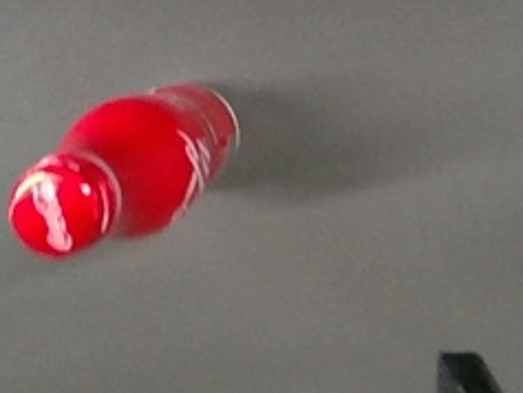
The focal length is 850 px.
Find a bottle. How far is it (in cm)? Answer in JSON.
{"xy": [140, 157], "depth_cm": 28.0}
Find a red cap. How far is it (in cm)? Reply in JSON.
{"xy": [67, 197], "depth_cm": 23.9}
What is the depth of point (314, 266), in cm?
40.7
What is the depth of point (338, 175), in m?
0.404
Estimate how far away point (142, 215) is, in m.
0.277
